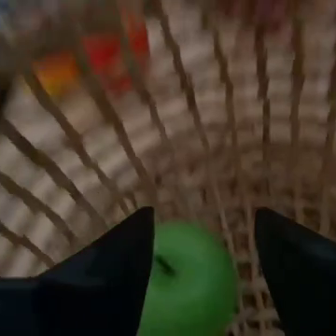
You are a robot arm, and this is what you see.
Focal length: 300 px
Question: How far must the arm move sideways so the gripper is aligned with the green apple near (189,285)?
Answer: left by 0.2 in

